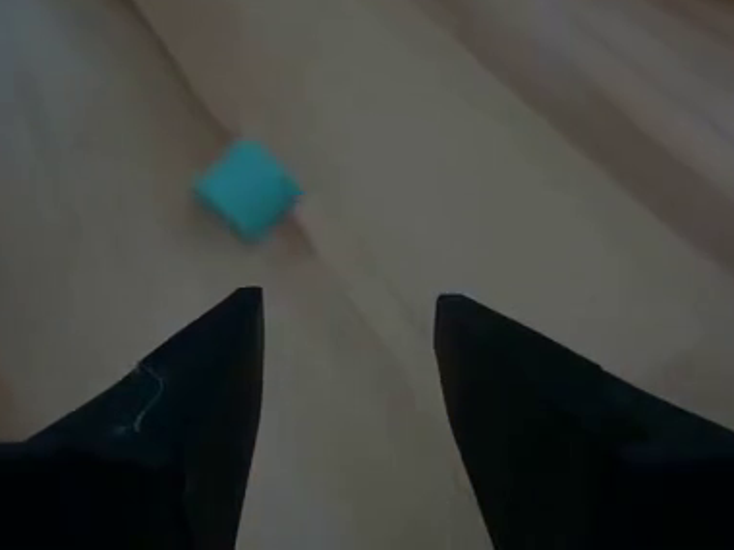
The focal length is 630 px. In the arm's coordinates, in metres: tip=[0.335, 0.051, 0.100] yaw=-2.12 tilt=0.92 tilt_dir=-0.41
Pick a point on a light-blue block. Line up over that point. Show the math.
Light-blue block: pixel (246, 190)
Spot straight below the gripper: (394, 442)
Gap right in the picture: about -0.050 m
Gap up in the picture: about 0.094 m
Picture right, in the arm's axes = (cos(yaw), sin(yaw)) = (cos(-2.12), sin(-2.12)) = (-0.522, -0.853)
Picture up, in the arm's axes = (-sin(yaw), cos(yaw)) = (0.853, -0.522)
Move = gap right * picture right + gap up * picture up = -0.050 * (-0.522, -0.853) + 0.094 * (0.853, -0.522) = (0.106, -0.006) m
Target = tip + move = (0.335, 0.051) + (0.106, -0.006) = (0.441, 0.045) m
Length of the move = sqrt(0.106^2 + (-0.006)^2) = 0.106 m
Already lined up (within 0.02 m)? 0.106 >= 0.02, so no
